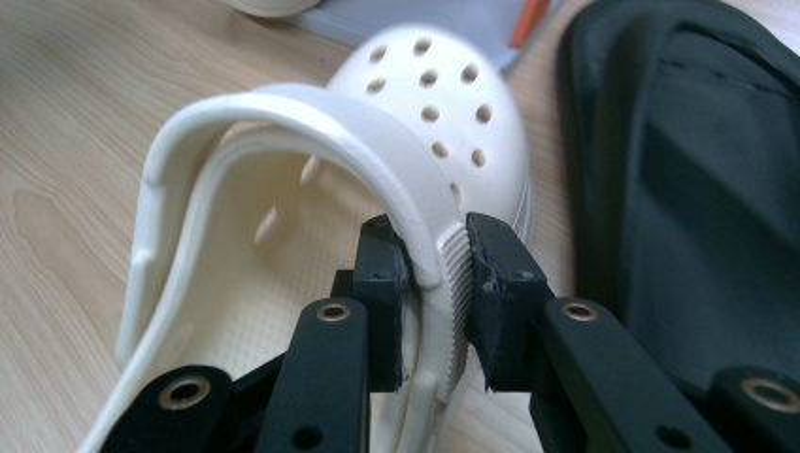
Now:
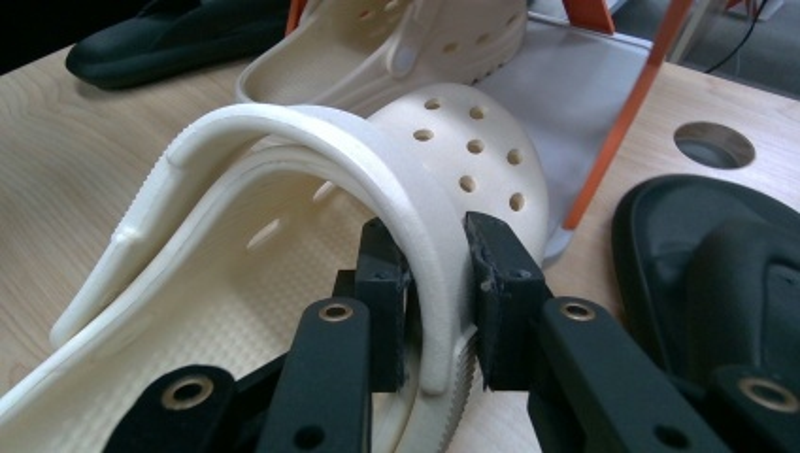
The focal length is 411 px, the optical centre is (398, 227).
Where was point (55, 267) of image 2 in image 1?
[44, 117]
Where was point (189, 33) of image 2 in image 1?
out of view
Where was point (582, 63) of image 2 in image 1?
out of view
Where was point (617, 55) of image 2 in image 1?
out of view
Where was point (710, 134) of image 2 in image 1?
out of view
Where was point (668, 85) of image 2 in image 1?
out of view
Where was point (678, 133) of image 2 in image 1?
out of view
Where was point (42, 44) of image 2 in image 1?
out of view
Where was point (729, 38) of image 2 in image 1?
out of view
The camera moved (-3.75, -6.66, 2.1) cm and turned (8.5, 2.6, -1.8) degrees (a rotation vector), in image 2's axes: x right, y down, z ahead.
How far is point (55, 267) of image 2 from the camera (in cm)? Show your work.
In image 1: (44, 117)
Lens distortion: small
Without the rotation = (44, 117) rotated by (-8.5, -2.6, 1.8) degrees = (25, 166)
Disparity in y = 166 - 267 = -101 px
Pixels from centre = 166 - 227 = -61 px
Depth = (focal length * move down - pixels from centre * move ahead) / disparity = (411 * (-6.66) - (-61) * 2.1) / (-101) = (-2737.26 - (-128.1)) / (-101) = -2609.16 / (-101) = 25.8 cm
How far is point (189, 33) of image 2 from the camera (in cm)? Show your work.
In image 1: out of view, so can't triangulate
Depth ≈ 35.0 cm
